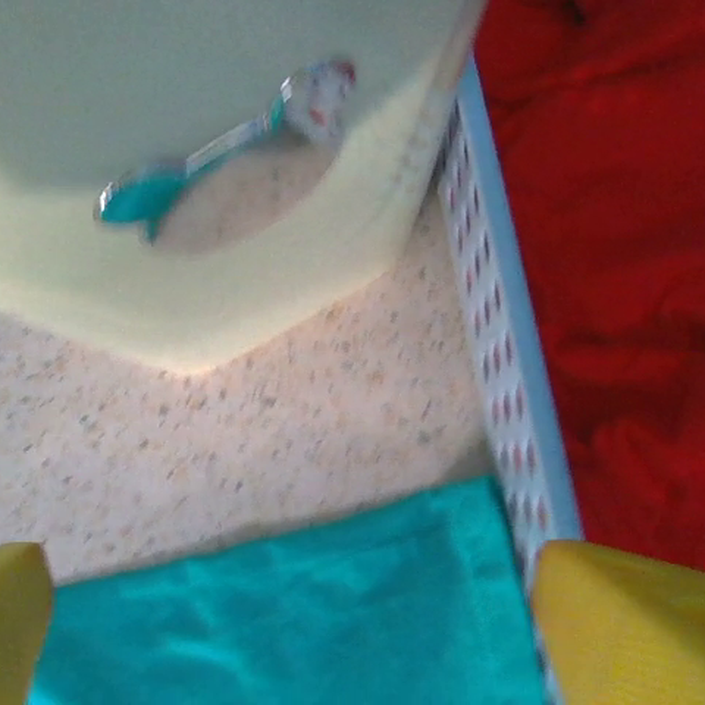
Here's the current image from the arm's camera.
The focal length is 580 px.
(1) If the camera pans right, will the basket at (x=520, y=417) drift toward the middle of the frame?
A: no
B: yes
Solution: B
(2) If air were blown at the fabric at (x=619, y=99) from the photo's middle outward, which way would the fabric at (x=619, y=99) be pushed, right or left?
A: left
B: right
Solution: B
